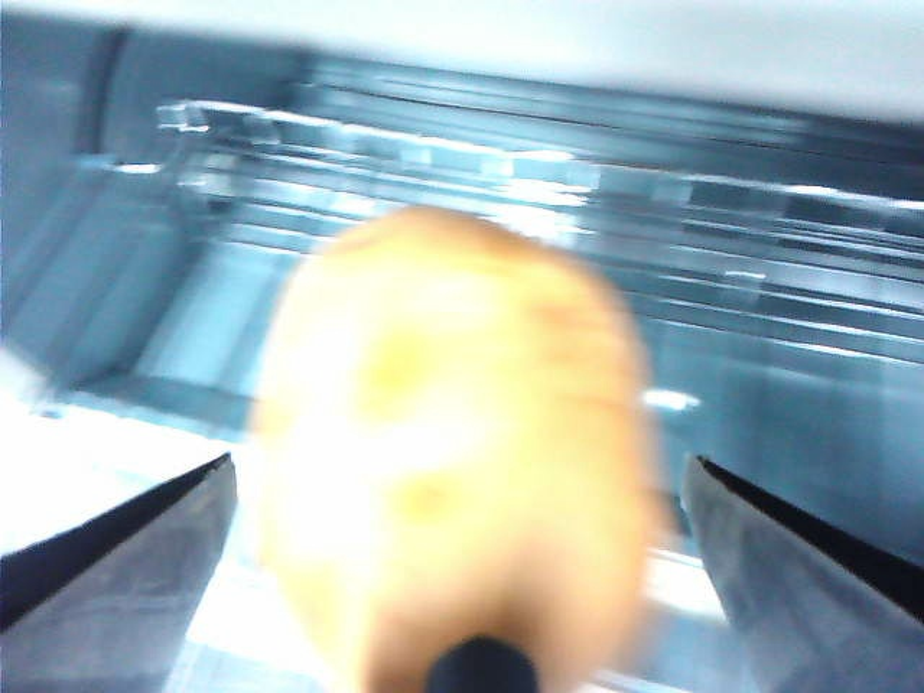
Could you tell me the side and height adjustment to line the gripper up with the potato at <449, 449>? (in m) Round it.
Left: 0.00 m, then up: 0.03 m.
What's the z-distance of the potato at <449, 449> from the camera? (in m) Round it.
0.08 m.
